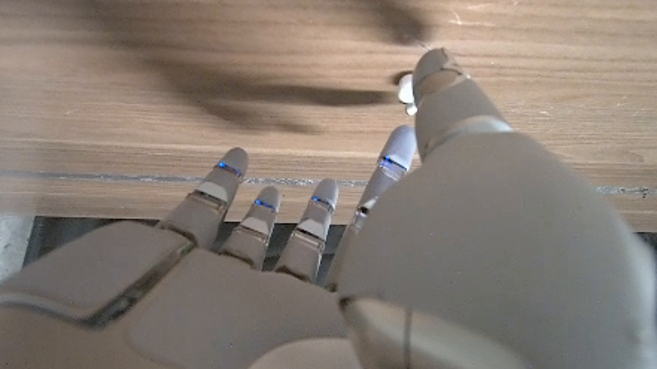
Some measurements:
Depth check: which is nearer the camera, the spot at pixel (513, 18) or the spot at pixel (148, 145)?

The spot at pixel (513, 18)

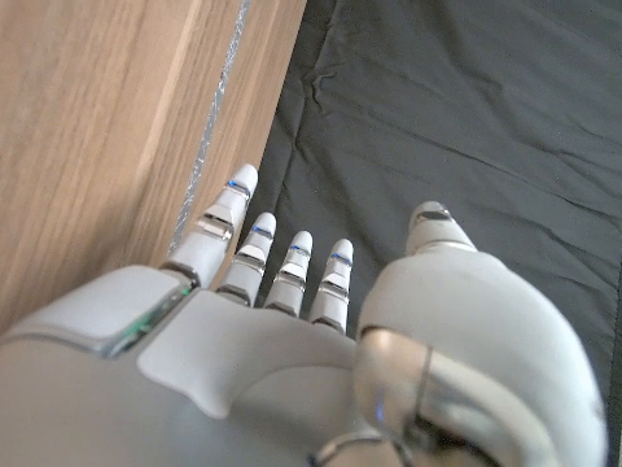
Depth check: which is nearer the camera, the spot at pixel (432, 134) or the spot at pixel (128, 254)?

The spot at pixel (128, 254)

